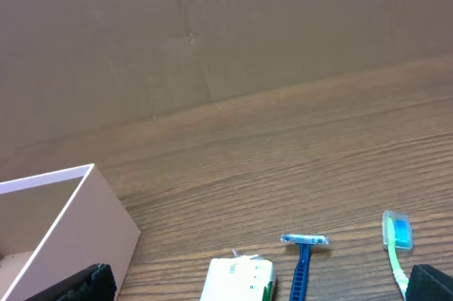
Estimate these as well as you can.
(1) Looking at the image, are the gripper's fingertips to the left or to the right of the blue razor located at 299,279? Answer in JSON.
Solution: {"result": "left"}
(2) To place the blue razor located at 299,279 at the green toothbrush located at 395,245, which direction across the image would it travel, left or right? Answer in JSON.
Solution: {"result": "right"}
